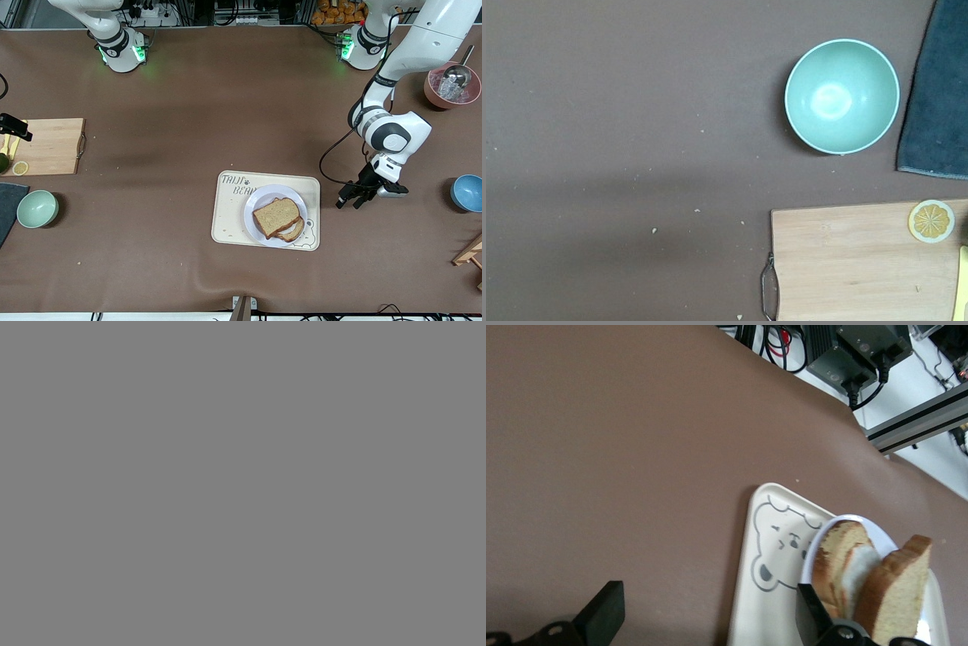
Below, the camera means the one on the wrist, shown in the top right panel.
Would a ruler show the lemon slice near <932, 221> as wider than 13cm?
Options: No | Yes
No
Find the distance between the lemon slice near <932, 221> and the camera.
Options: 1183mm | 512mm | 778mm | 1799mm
512mm
